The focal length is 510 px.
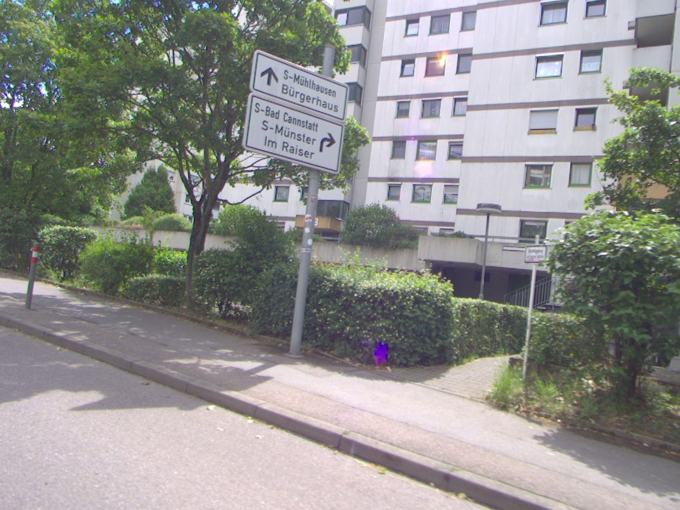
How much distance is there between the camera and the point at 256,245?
366 inches

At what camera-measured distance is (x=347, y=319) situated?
7.66 m

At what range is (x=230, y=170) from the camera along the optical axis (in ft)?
38.2

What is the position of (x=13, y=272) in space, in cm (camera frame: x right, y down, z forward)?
(-879, 47, 1450)

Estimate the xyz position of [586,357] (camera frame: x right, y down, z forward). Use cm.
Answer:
(362, 144, 712)

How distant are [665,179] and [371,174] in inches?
1031

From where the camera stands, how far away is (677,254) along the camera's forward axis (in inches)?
191

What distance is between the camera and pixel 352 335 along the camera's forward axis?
24.5 feet

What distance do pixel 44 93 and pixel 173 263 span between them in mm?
6220

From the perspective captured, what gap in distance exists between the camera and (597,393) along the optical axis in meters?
5.74

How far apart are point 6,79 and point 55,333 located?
1195 cm

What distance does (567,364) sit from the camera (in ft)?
20.6

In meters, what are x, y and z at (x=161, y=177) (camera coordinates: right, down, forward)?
(-21.08, -8.80, 62.73)

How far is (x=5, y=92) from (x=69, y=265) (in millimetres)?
5568

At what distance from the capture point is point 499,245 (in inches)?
849

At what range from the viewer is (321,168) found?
752 centimetres

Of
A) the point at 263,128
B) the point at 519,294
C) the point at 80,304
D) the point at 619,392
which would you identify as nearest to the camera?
the point at 619,392

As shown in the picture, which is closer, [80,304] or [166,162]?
[80,304]

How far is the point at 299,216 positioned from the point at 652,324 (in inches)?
1251

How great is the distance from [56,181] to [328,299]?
1155cm

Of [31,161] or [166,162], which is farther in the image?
[31,161]

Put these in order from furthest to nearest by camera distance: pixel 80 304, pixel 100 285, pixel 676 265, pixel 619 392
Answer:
pixel 100 285 → pixel 80 304 → pixel 619 392 → pixel 676 265

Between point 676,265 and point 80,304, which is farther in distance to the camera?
point 80,304
